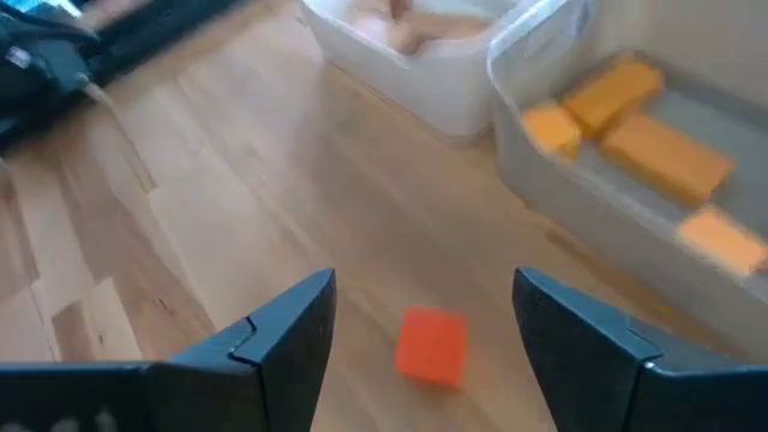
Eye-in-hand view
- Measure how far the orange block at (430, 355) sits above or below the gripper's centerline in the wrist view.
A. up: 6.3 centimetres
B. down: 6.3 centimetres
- B.
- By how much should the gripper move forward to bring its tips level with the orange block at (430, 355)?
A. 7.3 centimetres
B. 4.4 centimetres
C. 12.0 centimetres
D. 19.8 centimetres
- B.
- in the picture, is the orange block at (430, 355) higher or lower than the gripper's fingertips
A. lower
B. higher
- A.
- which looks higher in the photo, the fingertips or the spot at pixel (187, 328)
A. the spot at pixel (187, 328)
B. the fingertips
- B.
